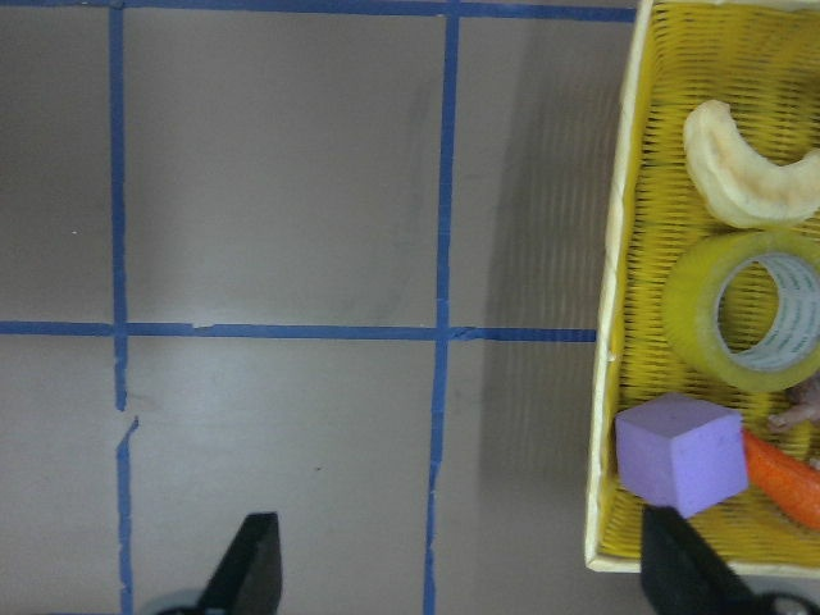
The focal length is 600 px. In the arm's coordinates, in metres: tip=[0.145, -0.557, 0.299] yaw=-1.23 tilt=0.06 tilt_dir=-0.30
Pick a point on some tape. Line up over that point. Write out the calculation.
Tape: at (784, 358)
Spot straight below the gripper: (417, 364)
Offset right in the image ~ 0.258 m
Offset up in the image ~ 0.003 m
Image right, in the arm's axes = (cos(yaw), sin(yaw)) = (cos(-1.23), sin(-1.23)) = (0.334, -0.942)
Image up, in the arm's axes = (-sin(yaw), cos(yaw)) = (0.942, 0.334)
Move = offset right * image right + offset up * image up = 0.258 * (0.334, -0.942) + 0.003 * (0.942, 0.334) = (0.089, -0.242) m
New position = tip + move = (0.145, -0.557) + (0.089, -0.242) = (0.234, -0.799) m
Distance to move = sqrt(0.089**2 + (-0.242)**2) = 0.258 m
Lined up to begin with (within 0.02 m)? 0.258 >= 0.02, so no
